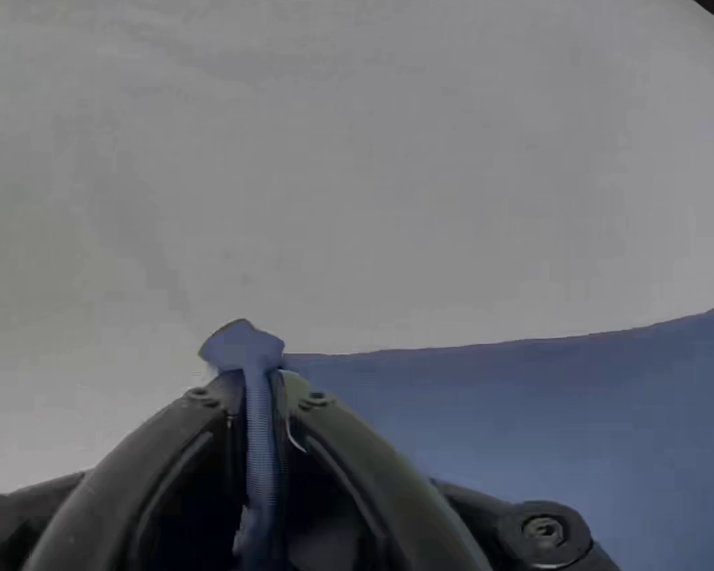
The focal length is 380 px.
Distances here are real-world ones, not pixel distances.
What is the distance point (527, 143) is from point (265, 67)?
159 mm

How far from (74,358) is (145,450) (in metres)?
0.084

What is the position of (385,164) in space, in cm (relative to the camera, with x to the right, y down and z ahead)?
(1.4, -5.4, 16.8)

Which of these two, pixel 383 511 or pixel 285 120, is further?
pixel 285 120

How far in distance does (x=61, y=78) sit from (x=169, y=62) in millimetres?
104

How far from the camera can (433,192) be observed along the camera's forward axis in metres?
0.163

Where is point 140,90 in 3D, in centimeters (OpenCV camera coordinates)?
(-13.5, -12.3, 19.1)

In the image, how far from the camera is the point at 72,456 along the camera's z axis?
104 mm

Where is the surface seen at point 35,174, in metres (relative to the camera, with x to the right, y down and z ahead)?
(-0.183, -0.058, 0.157)

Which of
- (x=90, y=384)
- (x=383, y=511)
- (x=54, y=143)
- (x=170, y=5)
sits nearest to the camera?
(x=383, y=511)

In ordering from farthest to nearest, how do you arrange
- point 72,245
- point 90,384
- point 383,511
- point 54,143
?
point 54,143, point 72,245, point 90,384, point 383,511

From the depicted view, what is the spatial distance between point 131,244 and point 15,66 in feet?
1.014

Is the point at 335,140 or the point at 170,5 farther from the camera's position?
the point at 170,5

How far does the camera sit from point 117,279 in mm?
135

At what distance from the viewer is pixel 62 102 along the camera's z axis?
0.187 m

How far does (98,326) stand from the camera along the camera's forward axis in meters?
0.125

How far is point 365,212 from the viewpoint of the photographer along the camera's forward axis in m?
0.157

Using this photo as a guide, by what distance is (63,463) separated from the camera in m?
0.102

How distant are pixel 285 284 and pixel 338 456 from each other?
0.079 metres

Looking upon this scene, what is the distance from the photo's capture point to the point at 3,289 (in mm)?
126

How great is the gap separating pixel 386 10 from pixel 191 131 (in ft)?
0.617

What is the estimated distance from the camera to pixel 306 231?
150mm

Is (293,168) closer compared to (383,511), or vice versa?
(383,511)
